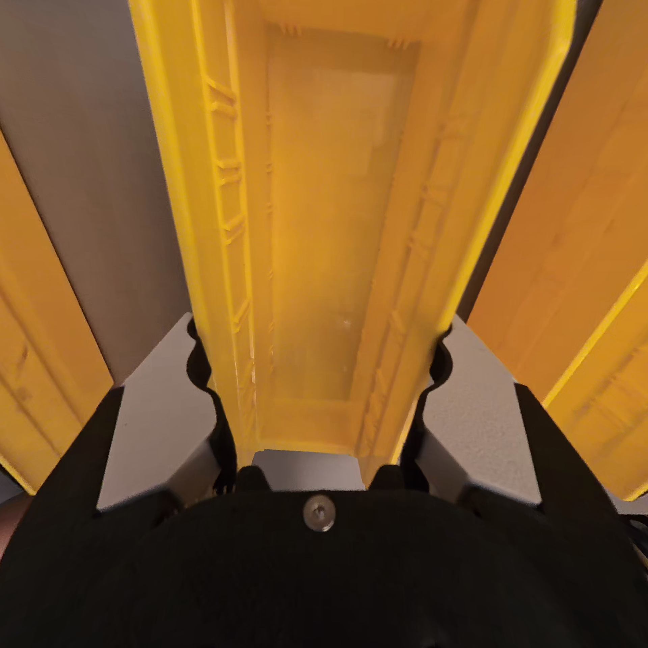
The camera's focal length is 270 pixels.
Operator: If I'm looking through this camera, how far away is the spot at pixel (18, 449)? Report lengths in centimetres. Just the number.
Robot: 16.9
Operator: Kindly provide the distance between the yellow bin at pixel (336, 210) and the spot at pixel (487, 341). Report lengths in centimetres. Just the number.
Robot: 13.7
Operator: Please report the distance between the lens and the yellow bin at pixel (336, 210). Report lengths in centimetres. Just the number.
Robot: 17.1
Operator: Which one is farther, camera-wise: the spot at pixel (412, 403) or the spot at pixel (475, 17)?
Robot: spot at pixel (412, 403)
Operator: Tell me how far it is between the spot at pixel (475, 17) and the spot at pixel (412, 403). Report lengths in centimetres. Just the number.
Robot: 14.2
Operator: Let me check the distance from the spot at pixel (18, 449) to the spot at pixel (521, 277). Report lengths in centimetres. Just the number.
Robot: 32.6
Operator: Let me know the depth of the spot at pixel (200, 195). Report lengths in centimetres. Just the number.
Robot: 9.3
